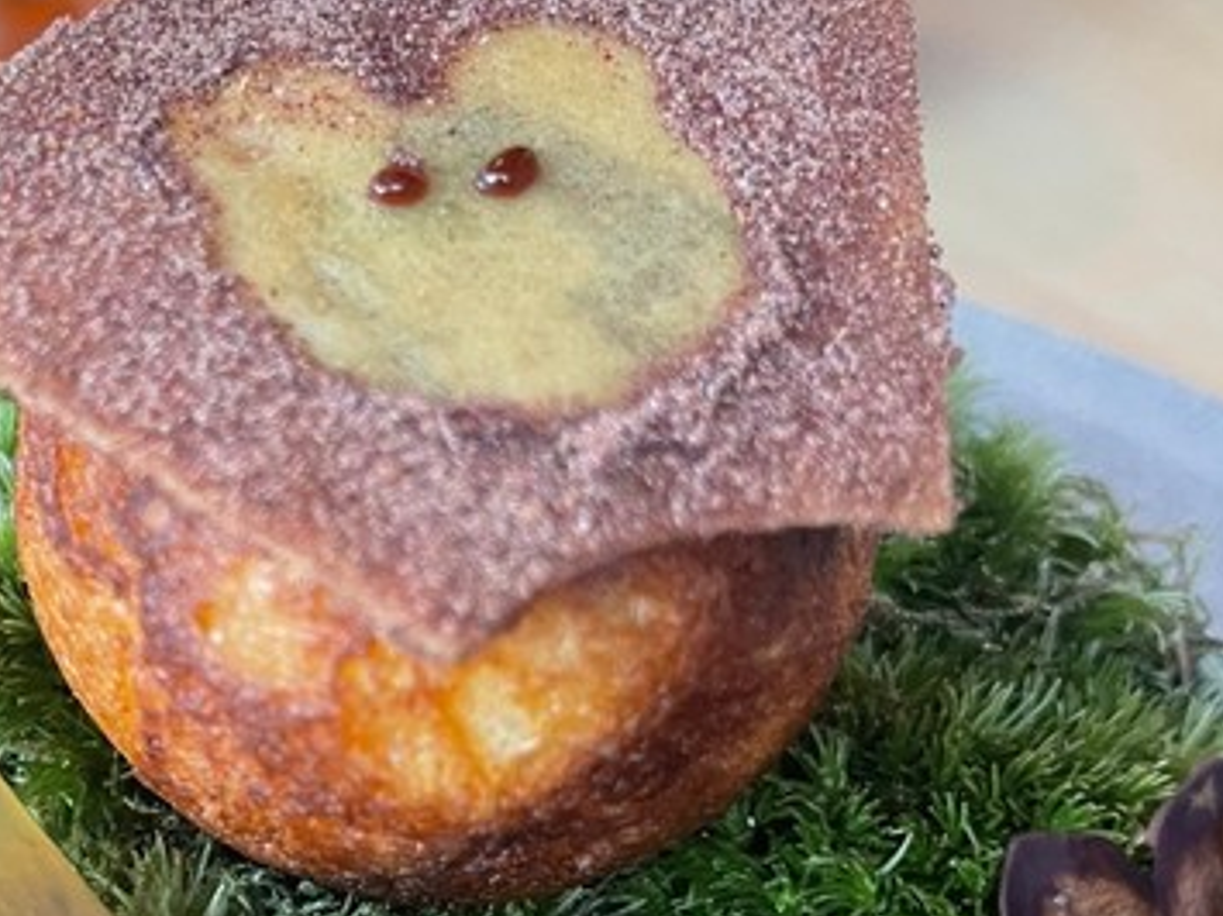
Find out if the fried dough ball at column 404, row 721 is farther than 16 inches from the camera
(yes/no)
No

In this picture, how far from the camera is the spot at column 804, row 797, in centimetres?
Around 21.9 centimetres

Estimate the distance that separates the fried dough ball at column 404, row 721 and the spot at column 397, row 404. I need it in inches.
Around 0.7 inches

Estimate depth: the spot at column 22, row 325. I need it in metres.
Around 0.191 metres

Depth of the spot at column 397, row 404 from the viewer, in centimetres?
Around 18.7 centimetres

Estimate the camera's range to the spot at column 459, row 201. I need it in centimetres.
Around 20.0 centimetres

